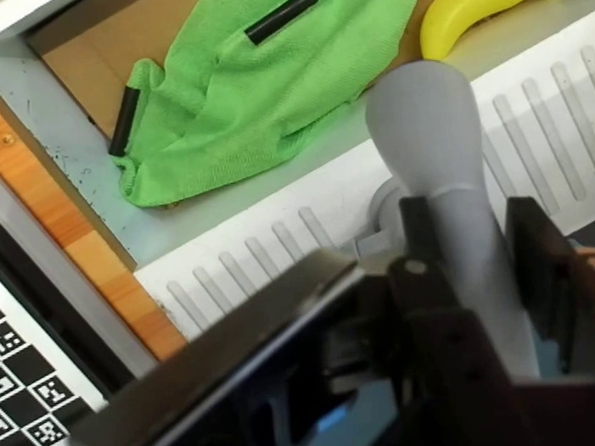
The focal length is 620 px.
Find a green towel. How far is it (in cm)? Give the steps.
Position in the image: (238, 98)
Edge pixels: (198, 2), (320, 123)
Apparent size = √((320 − 198)² + (123 − 2)²) = 172 px
Physical size ≈ 11.1 cm
Depth = focal length × physical size ÷ apparent size = 620 × 11.1 ÷ 172 = 40.0 cm
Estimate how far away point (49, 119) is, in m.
0.38
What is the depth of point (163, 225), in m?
0.42
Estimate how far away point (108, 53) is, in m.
0.41
